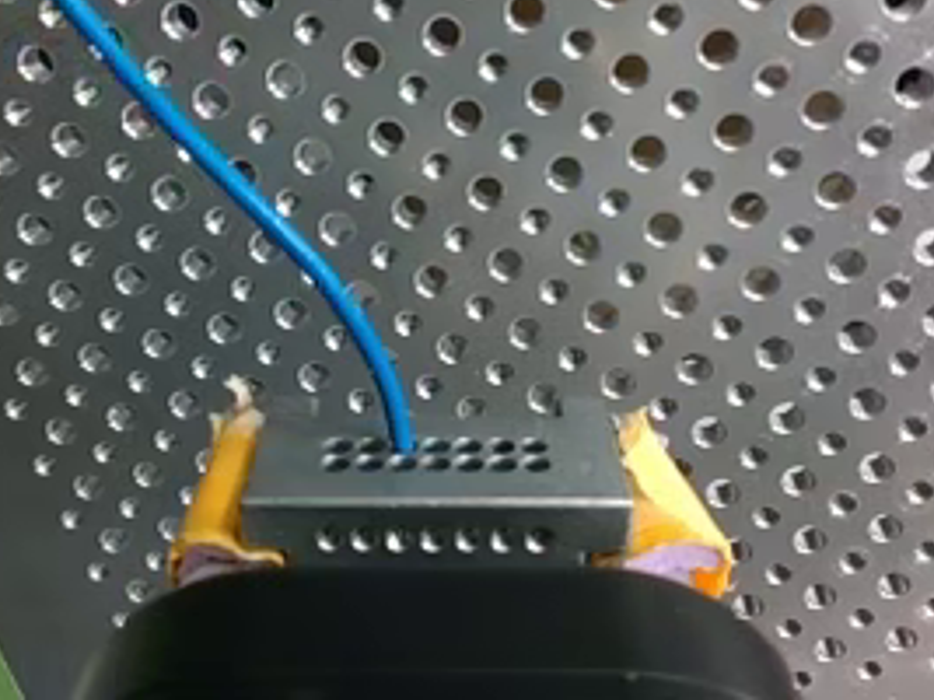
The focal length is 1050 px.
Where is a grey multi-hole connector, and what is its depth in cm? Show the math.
Position in the image: (505, 495)
Edges: (249, 486), (623, 482)
Apparent size = √((623 - 249)² + (486 - 482)²) = 374 px
True size ≈ 3.8 cm
Distance from the camera = focal length · true size / apparent size = 1050 · 3.8 / 374 = 10.7 cm
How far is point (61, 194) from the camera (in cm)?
27.9
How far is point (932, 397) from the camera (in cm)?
27.3
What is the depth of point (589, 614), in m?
0.082
